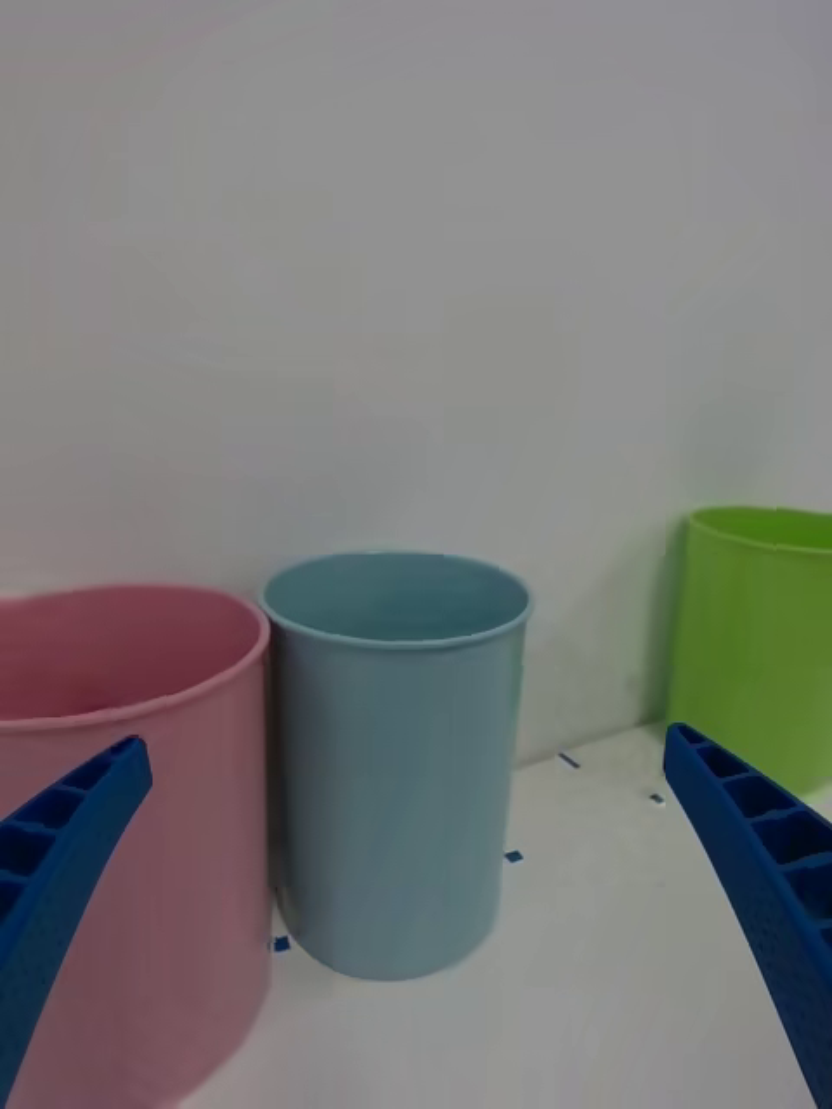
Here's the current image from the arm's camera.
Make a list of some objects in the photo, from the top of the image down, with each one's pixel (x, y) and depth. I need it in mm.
1. green bin: [753, 661], 568 mm
2. light blue bin: [399, 674], 343 mm
3. pink bin: [163, 974], 316 mm

